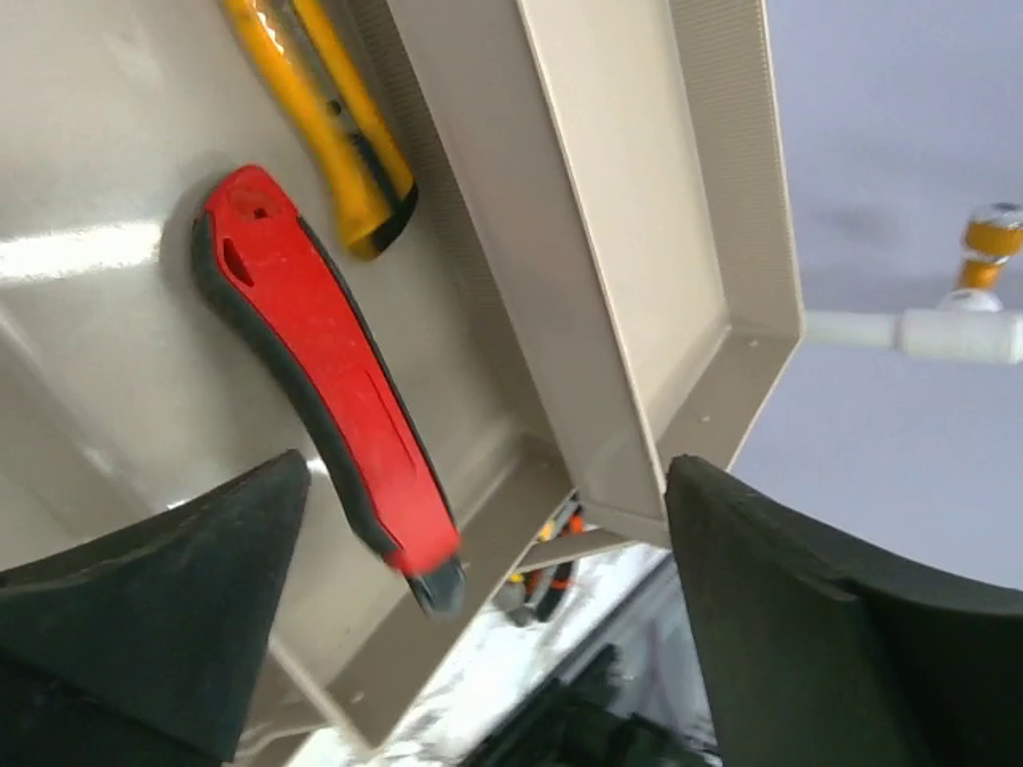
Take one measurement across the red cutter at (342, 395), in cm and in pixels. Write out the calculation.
Real size ≈ 14.6 cm
Edges: (212, 192), (464, 585)
Apparent size = sqrt((464 - 212)^2 + (585 - 192)^2) = 467 px
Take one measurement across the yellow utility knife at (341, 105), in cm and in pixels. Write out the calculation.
Real size ≈ 2.6 cm
Edges: (300, 127), (368, 92)
Apparent size = sqrt((368 - 300)^2 + (127 - 92)^2) = 76 px
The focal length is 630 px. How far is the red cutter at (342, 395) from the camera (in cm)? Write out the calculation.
Depth = focal length * real size / apparent size = 630 * 14.6 / 467 = 19.7 cm
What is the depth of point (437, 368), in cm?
27.0
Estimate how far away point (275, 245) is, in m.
0.19
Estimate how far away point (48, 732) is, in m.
0.07
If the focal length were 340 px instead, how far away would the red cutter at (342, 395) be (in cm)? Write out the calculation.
Depth = focal length * real size / apparent size = 340 * 14.6 / 467 = 10.6 cm
